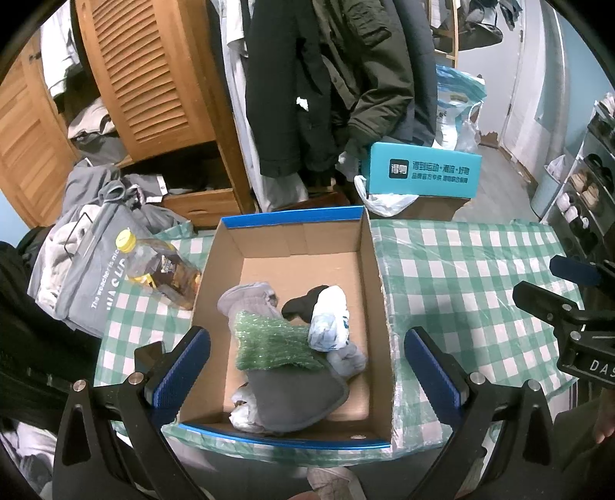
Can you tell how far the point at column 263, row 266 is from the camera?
Around 0.423 m
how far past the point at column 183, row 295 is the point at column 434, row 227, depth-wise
Around 0.076 m
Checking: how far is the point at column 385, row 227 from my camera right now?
Around 0.428 m
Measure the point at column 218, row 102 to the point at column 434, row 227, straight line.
Around 0.697 m
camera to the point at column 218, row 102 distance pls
Around 0.579 m
